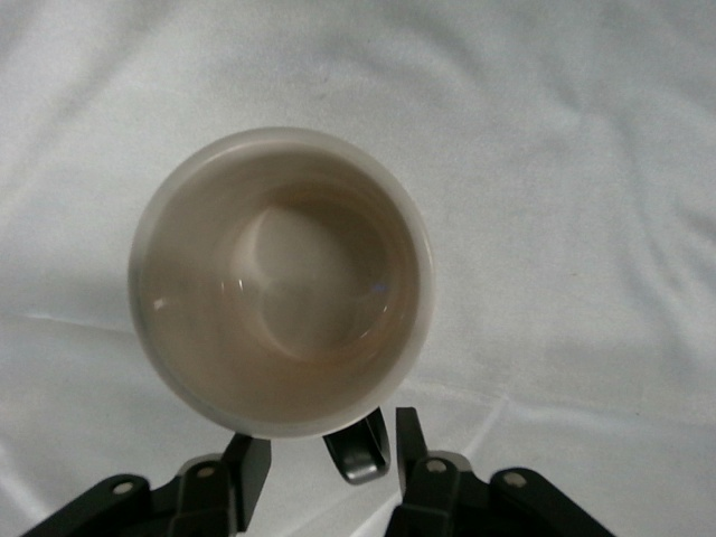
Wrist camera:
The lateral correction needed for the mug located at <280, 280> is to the left.
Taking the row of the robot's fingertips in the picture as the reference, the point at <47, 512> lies below it.
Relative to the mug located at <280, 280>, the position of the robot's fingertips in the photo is lower.
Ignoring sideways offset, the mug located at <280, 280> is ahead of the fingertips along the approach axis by 4.5 cm.
